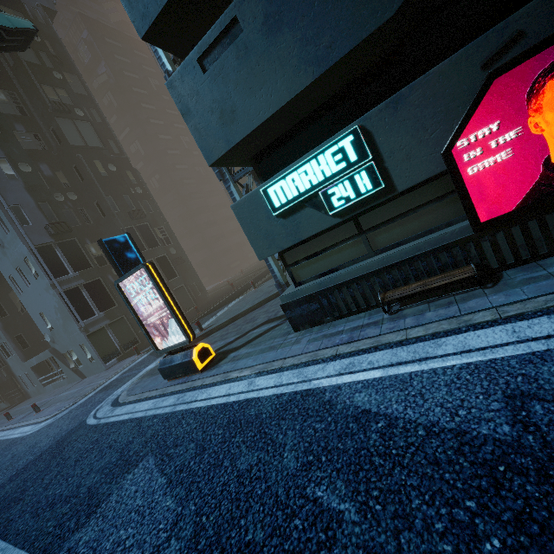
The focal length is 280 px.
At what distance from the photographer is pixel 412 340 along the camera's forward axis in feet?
14.2

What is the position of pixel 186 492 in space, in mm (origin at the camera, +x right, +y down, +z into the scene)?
(-1184, 2826, 3625)

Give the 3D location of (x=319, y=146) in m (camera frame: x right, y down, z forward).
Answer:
(0.83, -2.51, 5.34)

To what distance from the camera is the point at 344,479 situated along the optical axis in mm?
2711

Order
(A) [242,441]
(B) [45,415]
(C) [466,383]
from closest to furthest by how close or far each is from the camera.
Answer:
(C) [466,383] < (A) [242,441] < (B) [45,415]

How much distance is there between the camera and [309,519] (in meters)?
2.51

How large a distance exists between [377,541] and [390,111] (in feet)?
18.4

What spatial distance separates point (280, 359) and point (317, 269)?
2239 mm

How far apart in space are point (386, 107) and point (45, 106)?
84.2 feet

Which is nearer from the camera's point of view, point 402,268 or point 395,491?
point 395,491

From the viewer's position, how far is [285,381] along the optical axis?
199 inches

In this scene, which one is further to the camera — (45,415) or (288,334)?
(45,415)

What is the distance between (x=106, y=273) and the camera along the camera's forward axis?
20734mm

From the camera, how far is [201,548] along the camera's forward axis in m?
2.78

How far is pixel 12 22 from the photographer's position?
40.5 feet

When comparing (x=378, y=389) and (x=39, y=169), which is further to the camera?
(x=39, y=169)

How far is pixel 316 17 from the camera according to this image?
4680 millimetres

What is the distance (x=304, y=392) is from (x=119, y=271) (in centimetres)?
951

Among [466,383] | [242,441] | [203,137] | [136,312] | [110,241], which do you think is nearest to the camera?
[466,383]

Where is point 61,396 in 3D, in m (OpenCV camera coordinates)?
(-12.43, 6.93, 16.00)

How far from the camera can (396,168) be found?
4.95 metres

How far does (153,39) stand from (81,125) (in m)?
21.2

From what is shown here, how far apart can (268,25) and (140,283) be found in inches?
386
